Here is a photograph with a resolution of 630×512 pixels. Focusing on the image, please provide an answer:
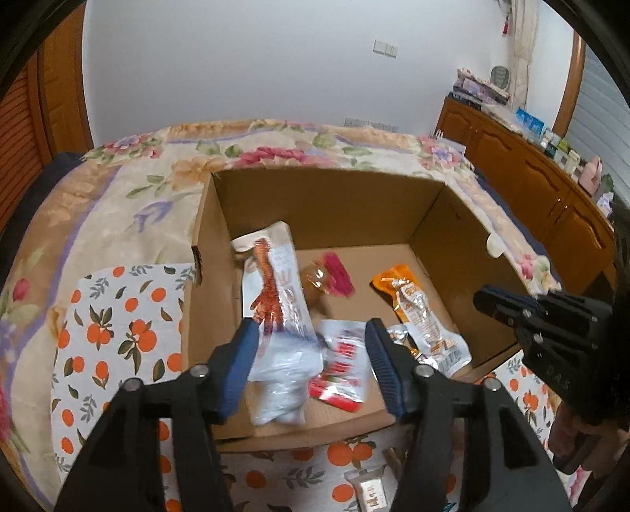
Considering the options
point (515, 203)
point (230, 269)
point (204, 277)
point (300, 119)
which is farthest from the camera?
point (300, 119)

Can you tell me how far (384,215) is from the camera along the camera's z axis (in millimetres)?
321

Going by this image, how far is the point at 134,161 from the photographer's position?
0.474 metres

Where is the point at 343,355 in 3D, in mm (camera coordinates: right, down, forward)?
(30, 93, 228)

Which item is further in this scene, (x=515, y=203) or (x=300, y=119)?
(x=300, y=119)

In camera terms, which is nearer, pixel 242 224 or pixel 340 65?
pixel 242 224

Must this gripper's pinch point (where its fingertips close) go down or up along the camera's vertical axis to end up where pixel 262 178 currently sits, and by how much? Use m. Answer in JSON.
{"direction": "up", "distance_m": 0.123}

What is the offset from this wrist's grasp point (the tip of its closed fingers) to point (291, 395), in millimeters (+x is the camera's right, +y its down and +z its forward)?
(-19, 82, 57)

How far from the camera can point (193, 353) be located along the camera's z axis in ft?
0.373

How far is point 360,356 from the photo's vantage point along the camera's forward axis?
22.9cm

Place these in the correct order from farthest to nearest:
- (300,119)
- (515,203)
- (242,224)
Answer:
(300,119)
(515,203)
(242,224)

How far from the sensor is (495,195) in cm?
70.8

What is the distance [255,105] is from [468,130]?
4.716 ft

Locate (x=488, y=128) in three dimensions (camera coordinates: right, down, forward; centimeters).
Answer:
(112.0, -84.8, 106.8)

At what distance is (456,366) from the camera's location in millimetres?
240

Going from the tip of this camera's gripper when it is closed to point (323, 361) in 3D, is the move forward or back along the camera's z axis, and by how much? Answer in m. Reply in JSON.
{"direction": "forward", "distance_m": 0.091}

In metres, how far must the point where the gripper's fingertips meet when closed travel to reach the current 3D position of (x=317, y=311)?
0.147

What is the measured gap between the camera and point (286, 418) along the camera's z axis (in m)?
0.180

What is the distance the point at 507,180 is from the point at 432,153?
0.743 metres

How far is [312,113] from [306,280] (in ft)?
4.939

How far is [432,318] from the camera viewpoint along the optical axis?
10.55 inches

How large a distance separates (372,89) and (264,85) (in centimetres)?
71.7

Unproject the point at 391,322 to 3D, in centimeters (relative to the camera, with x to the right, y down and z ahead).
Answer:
(9.6, 7.4, 27.9)

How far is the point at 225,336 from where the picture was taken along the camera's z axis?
182 mm

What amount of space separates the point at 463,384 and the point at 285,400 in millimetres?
161

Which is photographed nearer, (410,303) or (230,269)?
(230,269)
